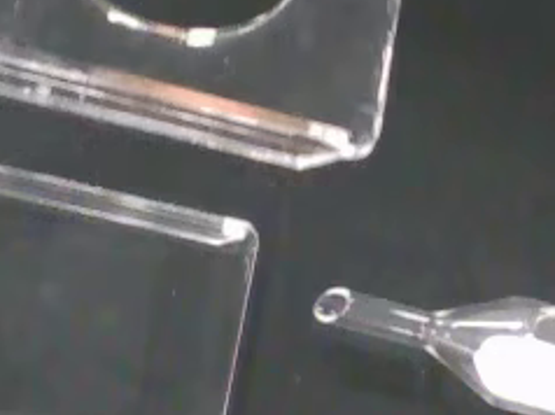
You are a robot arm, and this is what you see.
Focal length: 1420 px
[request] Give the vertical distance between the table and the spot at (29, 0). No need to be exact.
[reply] around 18 centimeters
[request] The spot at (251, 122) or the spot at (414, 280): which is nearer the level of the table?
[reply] the spot at (414, 280)
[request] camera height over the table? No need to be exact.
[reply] around 39 centimeters
